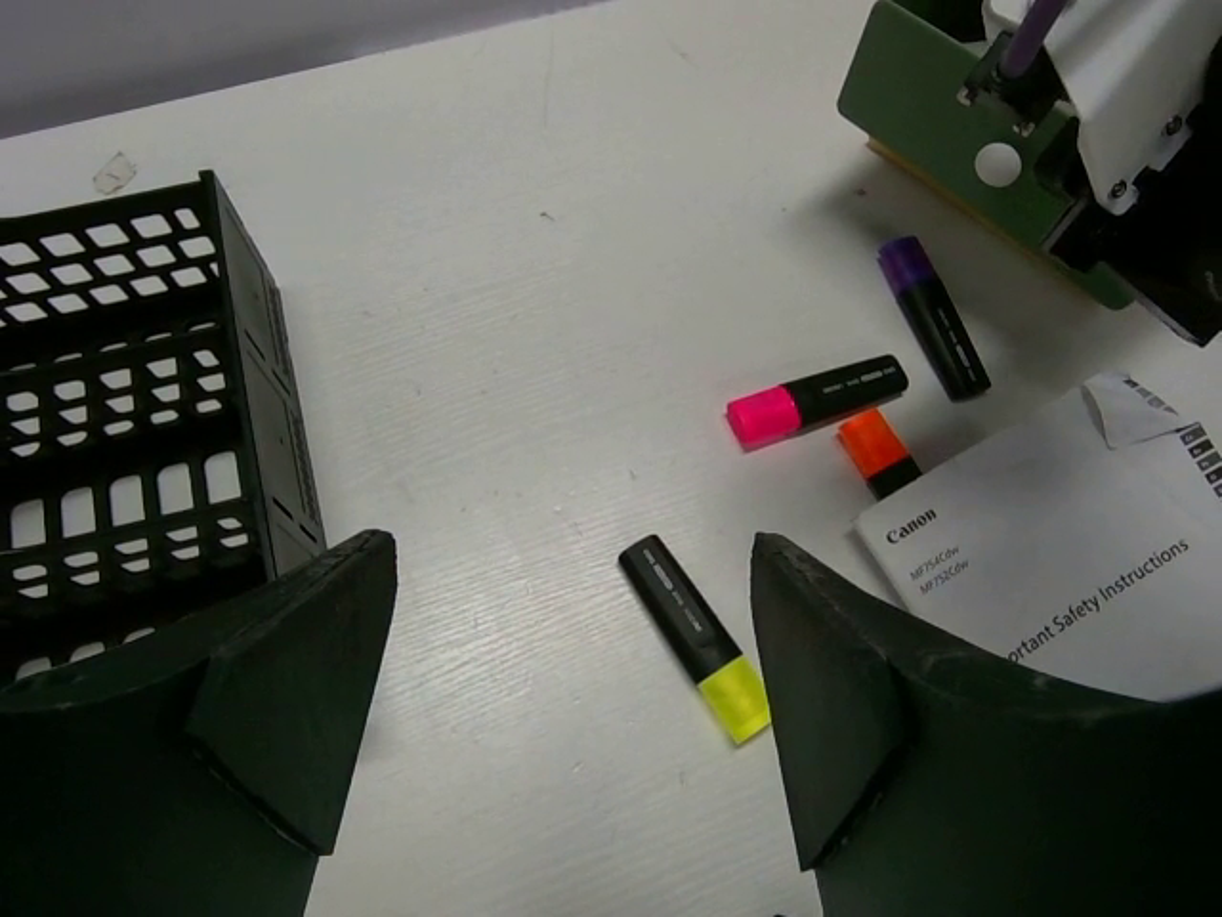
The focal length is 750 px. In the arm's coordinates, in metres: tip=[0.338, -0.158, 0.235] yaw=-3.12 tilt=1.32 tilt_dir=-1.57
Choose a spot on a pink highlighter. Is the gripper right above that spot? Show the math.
Pink highlighter: at (770, 415)
Going straight down, the gripper lands at: (549, 700)
Gap right in the picture ~ 0.113 m
Gap up in the picture ~ 0.147 m
Picture right, in the arm's axes = (cos(yaw), sin(yaw)) = (cos(-3.12), sin(-3.12)) = (-1.000, -0.022)
Picture up, in the arm's axes = (-sin(yaw), cos(yaw)) = (0.022, -1.000)
Move = gap right * picture right + gap up * picture up = 0.113 * (-1.000, -0.022) + 0.147 * (0.022, -1.000) = (-0.110, -0.149) m
Target = tip + move = (0.338, -0.158) + (-0.110, -0.149) = (0.228, -0.307) m
Length of the move = sqrt((-0.110)**2 + (-0.149)**2) = 0.185 m
Lined up (within 0.02 m)? 0.185 >= 0.02, so no
